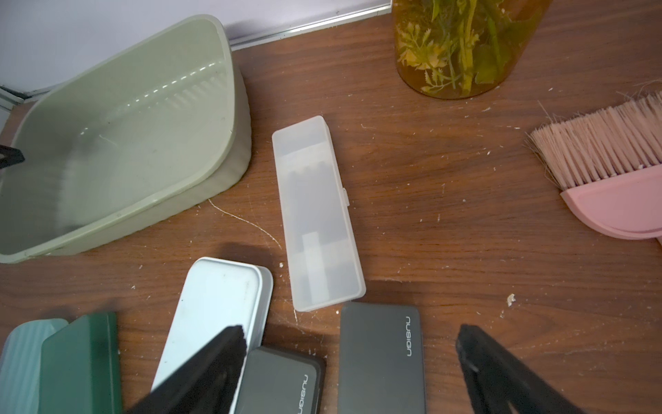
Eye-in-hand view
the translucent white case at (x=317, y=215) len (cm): 19.6
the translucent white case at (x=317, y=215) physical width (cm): 7.2
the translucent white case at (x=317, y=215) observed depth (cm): 24.6
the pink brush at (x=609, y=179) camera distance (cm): 20.3
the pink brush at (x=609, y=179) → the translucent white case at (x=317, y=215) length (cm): 26.6
